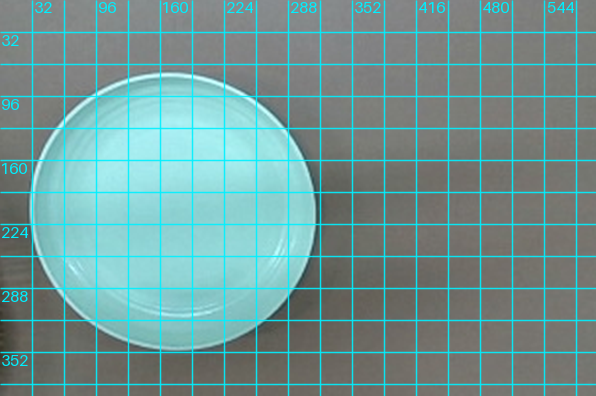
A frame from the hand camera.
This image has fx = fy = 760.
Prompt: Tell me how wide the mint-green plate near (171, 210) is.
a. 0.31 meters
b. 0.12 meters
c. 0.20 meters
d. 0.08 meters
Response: c

